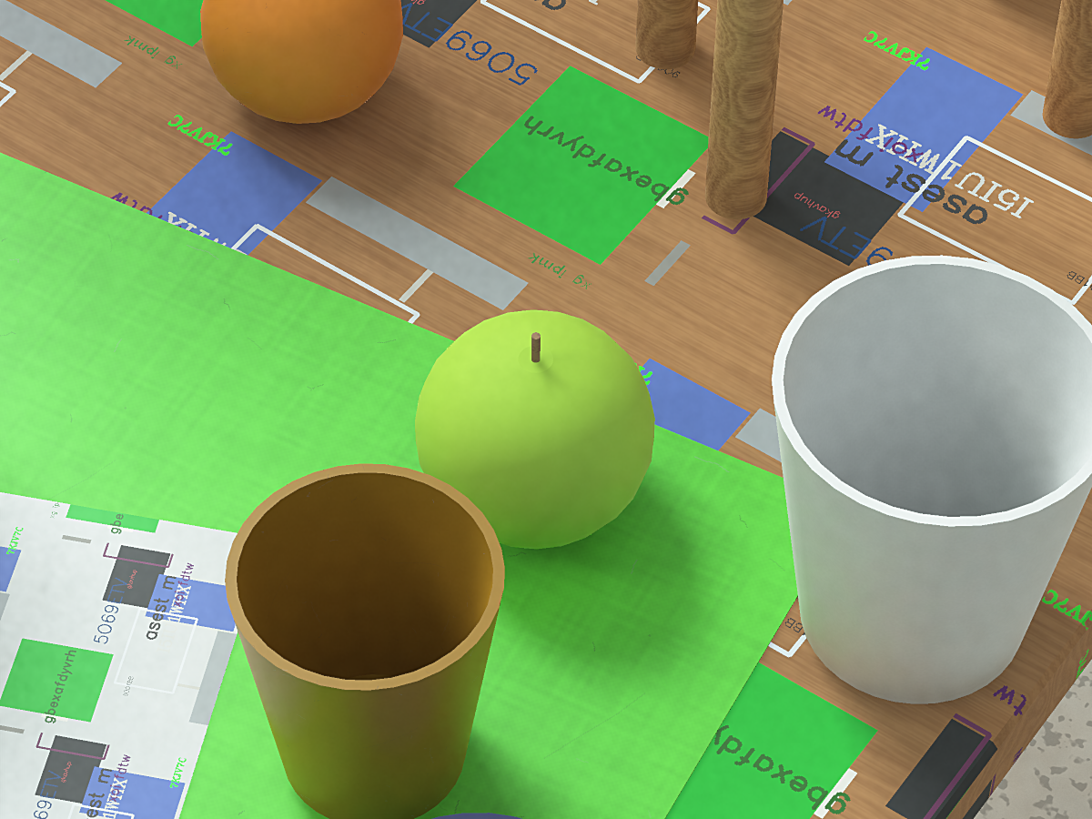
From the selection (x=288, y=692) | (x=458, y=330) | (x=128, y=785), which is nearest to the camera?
(x=288, y=692)

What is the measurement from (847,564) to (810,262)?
0.176 metres

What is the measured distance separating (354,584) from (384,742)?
60mm

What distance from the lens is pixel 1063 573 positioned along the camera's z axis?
1046mm

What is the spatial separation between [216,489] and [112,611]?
0.051 m

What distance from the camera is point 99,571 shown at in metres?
1.042

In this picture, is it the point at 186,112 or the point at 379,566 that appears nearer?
the point at 379,566

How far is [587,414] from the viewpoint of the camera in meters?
1.006

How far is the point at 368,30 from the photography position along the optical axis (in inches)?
43.98

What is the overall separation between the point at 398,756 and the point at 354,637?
0.059 meters

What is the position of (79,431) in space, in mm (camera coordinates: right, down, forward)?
(-137, 7, 1074)

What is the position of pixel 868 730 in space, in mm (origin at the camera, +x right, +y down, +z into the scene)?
(89, 89, 1012)

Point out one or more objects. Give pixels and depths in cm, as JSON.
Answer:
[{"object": "cup", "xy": [368, 615], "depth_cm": 100.0}]

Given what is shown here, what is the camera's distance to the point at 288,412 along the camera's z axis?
1079 millimetres

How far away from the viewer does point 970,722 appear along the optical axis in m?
1.013

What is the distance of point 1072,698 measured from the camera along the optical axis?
193.5cm

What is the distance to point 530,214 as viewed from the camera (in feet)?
3.705

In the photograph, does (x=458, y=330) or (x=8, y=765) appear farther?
(x=458, y=330)
